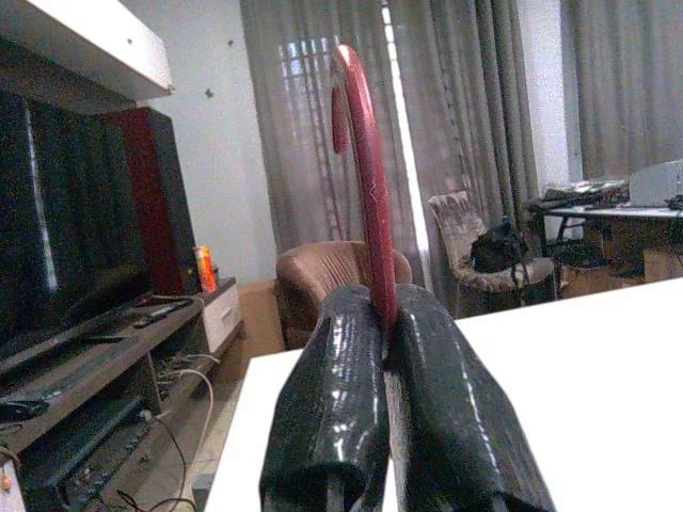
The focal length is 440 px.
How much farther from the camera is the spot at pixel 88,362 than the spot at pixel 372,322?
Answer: 106.8cm
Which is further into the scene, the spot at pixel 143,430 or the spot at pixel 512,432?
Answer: the spot at pixel 143,430
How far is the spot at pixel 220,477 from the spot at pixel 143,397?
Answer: 98.7cm
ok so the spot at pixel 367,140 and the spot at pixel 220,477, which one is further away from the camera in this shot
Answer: the spot at pixel 220,477
